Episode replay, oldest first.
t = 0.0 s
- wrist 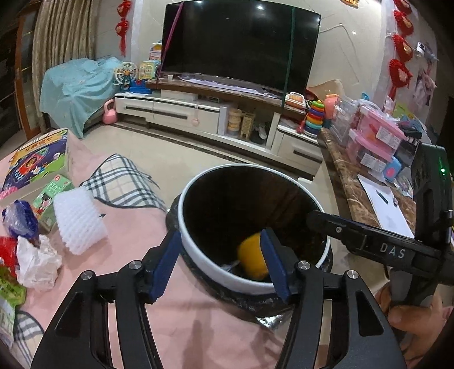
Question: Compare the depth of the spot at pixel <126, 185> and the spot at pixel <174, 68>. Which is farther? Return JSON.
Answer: {"answer": "spot at pixel <174, 68>"}

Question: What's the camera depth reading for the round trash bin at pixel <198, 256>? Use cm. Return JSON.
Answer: {"answer_cm": 15.2}

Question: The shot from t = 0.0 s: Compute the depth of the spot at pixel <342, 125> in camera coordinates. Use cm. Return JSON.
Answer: {"answer_cm": 60.4}

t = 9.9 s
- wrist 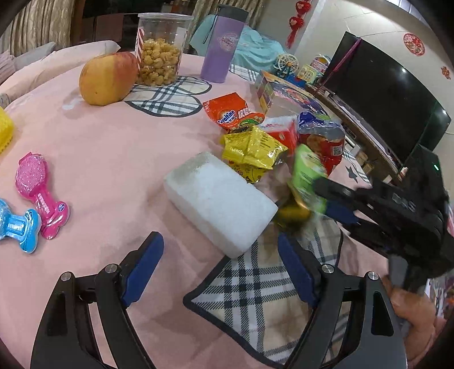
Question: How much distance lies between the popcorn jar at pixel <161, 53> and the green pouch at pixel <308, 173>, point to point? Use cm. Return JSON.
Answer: {"answer_cm": 30.6}

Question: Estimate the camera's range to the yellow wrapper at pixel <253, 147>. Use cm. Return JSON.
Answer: {"answer_cm": 15.2}

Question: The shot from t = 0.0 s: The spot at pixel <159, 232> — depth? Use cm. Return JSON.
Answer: {"answer_cm": 19.5}

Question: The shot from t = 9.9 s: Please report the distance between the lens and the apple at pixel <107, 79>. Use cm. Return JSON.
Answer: {"answer_cm": 15.7}

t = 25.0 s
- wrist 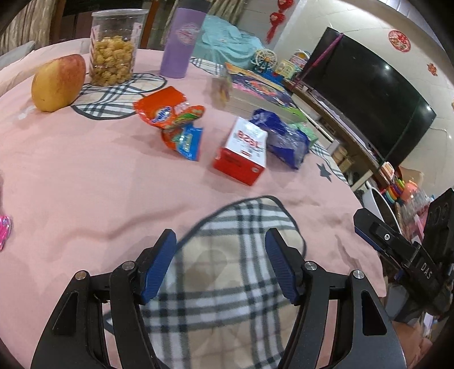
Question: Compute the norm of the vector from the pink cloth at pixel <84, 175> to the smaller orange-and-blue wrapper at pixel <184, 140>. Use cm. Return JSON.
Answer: {"answer_cm": 11.2}

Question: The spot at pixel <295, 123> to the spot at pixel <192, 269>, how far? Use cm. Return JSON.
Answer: {"answer_cm": 29.8}

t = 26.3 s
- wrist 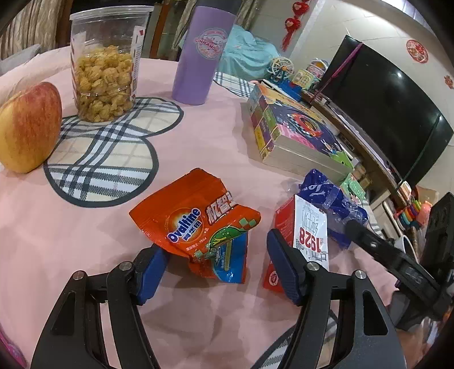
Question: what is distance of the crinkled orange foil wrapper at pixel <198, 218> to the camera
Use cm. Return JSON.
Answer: {"answer_cm": 9.7}

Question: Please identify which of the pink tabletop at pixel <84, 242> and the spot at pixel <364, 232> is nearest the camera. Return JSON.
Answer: {"answer": "pink tabletop at pixel <84, 242>"}

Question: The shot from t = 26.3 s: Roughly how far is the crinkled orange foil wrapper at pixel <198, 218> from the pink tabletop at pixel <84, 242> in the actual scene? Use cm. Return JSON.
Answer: {"answer_cm": 8.6}

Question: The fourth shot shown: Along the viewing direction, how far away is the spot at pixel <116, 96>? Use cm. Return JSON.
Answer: {"answer_cm": 16.3}

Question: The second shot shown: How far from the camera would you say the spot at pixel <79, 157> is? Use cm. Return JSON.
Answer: {"answer_cm": 12.9}

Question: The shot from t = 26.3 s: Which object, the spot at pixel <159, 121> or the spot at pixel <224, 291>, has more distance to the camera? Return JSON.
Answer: {"answer": "spot at pixel <159, 121>"}

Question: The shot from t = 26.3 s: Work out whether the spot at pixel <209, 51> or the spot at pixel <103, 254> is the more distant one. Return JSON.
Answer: {"answer": "spot at pixel <209, 51>"}

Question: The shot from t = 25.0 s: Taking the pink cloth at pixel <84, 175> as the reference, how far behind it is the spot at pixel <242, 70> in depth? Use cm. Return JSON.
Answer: {"answer_cm": 24.8}

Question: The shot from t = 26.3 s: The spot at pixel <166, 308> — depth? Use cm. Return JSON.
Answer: {"answer_cm": 8.7}

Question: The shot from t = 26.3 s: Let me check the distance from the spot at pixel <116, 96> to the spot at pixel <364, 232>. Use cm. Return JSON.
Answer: {"answer_cm": 30.3}

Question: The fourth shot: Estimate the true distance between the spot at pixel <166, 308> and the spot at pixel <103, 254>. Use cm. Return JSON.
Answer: {"answer_cm": 5.5}

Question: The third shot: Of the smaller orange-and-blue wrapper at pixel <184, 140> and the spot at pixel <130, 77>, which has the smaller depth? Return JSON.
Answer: {"answer": "smaller orange-and-blue wrapper at pixel <184, 140>"}

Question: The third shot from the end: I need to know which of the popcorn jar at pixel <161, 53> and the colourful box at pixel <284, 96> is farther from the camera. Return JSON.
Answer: {"answer": "colourful box"}

